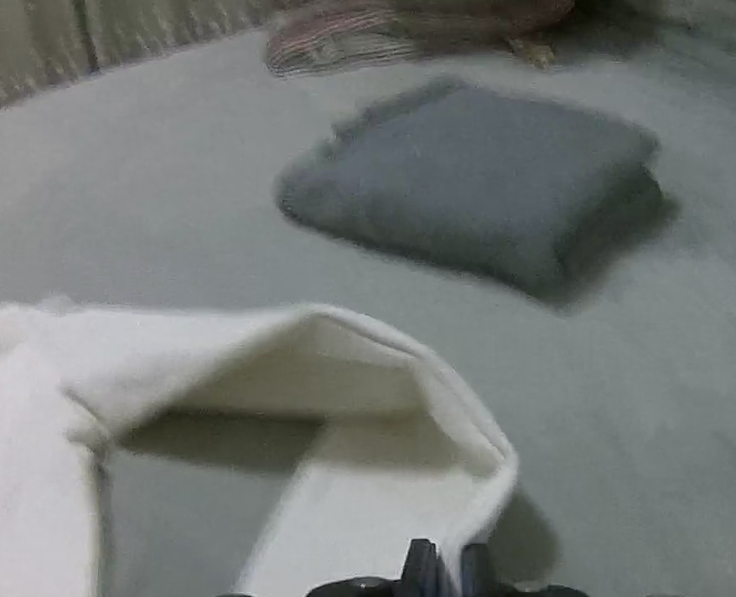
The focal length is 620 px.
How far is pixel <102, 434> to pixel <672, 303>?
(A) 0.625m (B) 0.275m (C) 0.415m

B

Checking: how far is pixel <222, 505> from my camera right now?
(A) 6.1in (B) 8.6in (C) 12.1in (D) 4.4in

B

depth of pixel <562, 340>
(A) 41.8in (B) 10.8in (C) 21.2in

B

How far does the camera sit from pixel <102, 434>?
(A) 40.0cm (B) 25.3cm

B

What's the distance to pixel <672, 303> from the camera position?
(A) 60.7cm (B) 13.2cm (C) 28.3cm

C

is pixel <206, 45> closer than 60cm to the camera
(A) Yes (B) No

B

